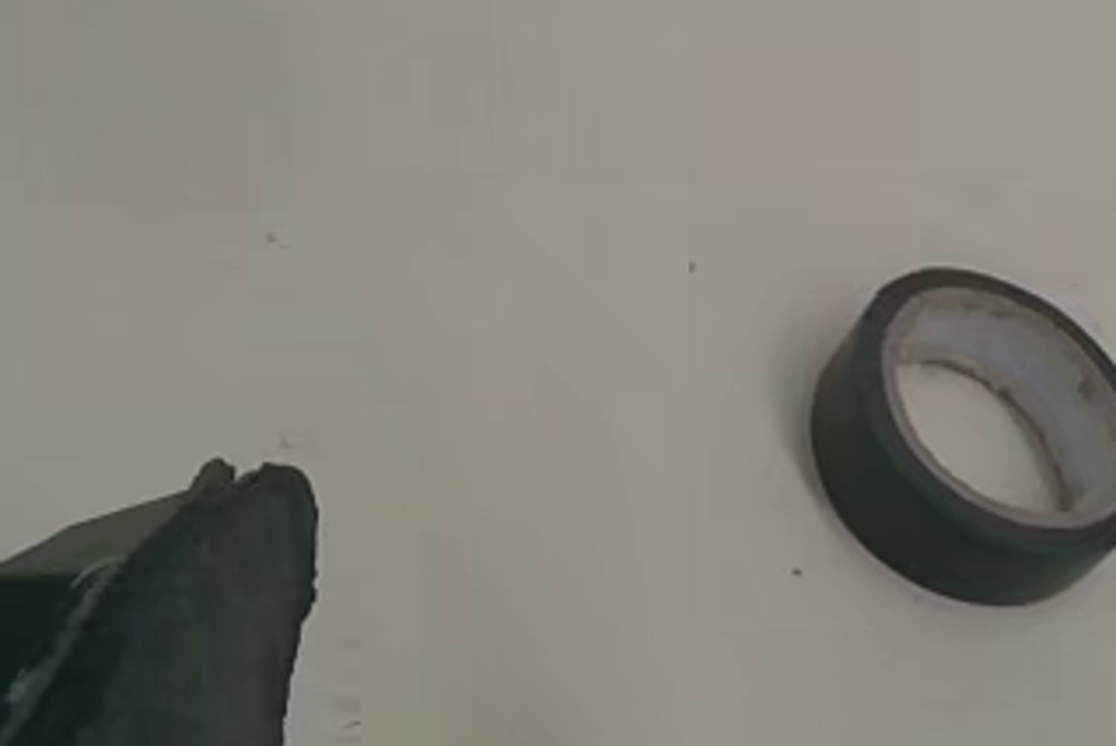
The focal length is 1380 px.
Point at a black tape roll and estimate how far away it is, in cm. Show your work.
Position in the image: (942, 534)
Edges: (845, 342), (1114, 544)
Size in pixels = sqrt((1114 - 845)^2 + (544 - 342)^2) = 336 px
True size ≈ 4.6 cm
Depth = focal length * true size / size in pixels = 1380 * 4.6 / 336 = 18.9 cm
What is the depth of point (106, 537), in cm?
7.6
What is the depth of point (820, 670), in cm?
17.2
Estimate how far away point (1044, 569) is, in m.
0.184
